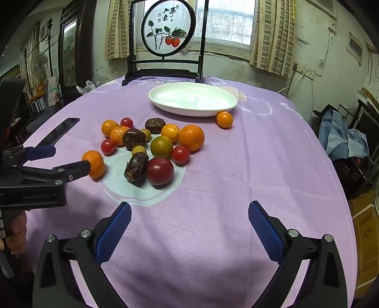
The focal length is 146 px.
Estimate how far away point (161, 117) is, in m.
0.34
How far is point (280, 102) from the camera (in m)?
0.49
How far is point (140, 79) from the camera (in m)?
0.61
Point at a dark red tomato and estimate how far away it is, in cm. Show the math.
Location: (159, 171)
Edges: (160, 156), (160, 186)
Span in pixels = 186 - 156 = 30 px
Actual span ≈ 3.8 cm
Depth = focal length × actual span / span in pixels = 146 × 3.8 / 30 = 18.5 cm
